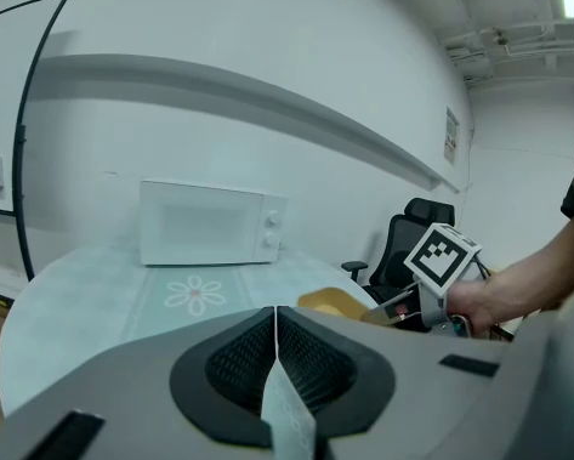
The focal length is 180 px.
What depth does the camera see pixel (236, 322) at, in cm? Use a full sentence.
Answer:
In camera coordinates, pixel (236, 322) has a depth of 9.1 cm.
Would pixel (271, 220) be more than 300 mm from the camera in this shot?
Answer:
Yes
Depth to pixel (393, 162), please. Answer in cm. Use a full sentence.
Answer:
The distance from the camera to pixel (393, 162) is 130.8 cm.
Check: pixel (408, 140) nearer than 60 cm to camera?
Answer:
No
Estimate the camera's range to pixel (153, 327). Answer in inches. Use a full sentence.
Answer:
The camera sees pixel (153, 327) at a depth of 11.1 in.
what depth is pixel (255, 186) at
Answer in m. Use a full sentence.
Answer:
Along the camera's viewing axis, pixel (255, 186) is 0.911 m out.
